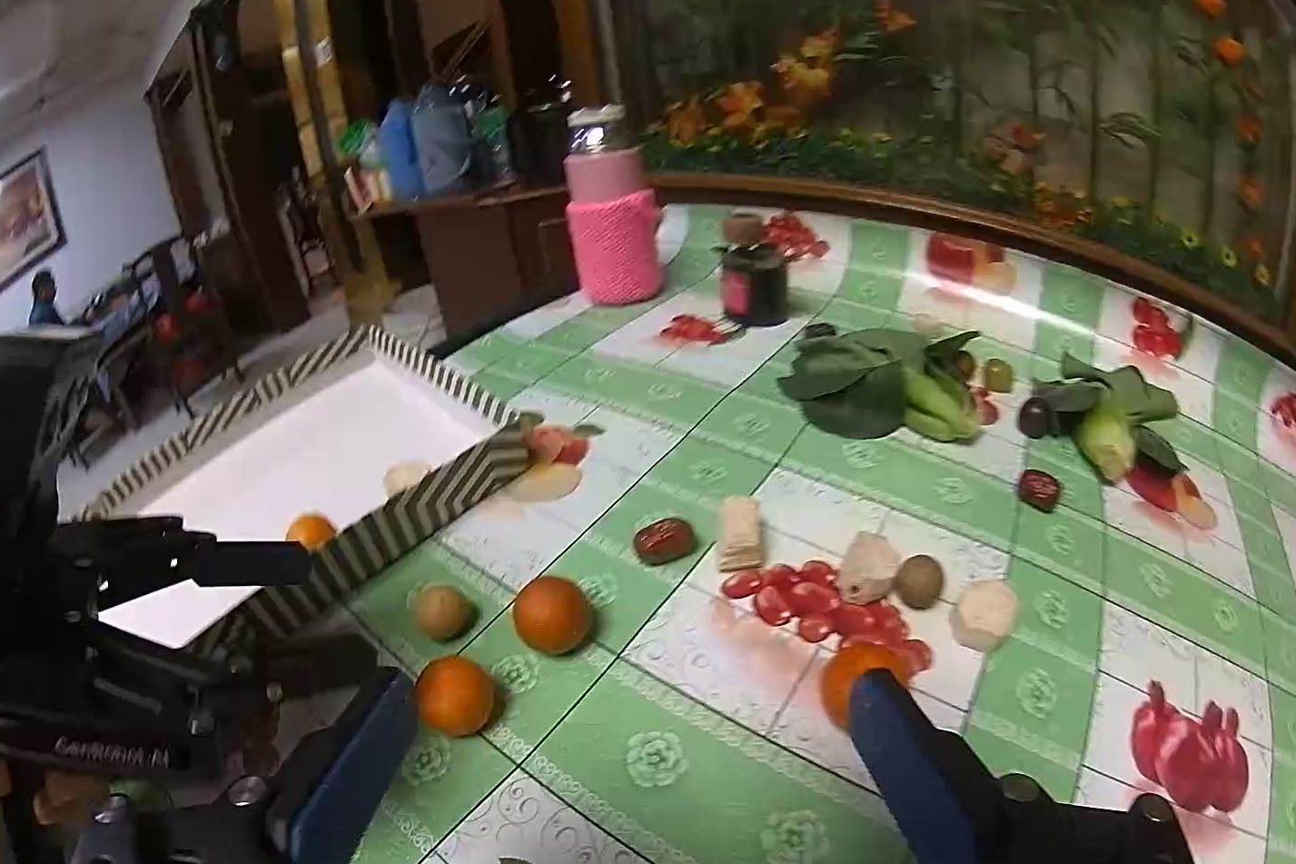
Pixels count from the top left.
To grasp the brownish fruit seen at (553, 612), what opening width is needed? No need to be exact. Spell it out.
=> Thirty-one millimetres.
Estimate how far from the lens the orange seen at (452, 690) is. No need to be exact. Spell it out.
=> One hundred ninety millimetres.
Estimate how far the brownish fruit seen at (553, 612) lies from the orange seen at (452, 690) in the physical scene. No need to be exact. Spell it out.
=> Forty-nine millimetres.
